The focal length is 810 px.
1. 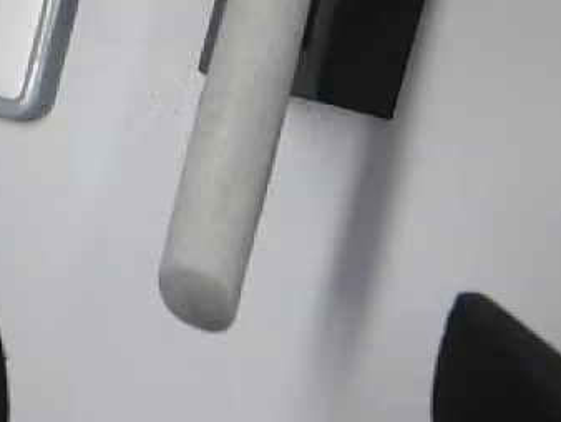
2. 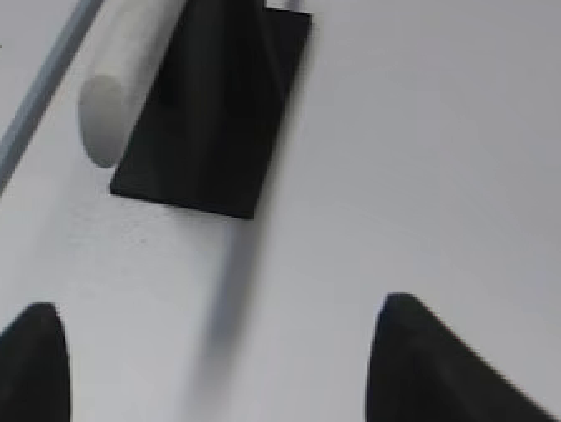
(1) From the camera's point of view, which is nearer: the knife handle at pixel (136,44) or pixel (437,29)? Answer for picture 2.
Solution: The knife handle at pixel (136,44) is closest.
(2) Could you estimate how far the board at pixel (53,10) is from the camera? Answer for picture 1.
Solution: Around 321 mm.
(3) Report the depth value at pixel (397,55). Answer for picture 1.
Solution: I'd say 313 mm.
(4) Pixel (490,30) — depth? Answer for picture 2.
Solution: I'd estimate 497 mm.
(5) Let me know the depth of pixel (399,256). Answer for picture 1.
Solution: 320 mm.
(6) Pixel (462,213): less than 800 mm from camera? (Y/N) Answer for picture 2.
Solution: Y.
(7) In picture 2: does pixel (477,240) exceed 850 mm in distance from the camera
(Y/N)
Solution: N.
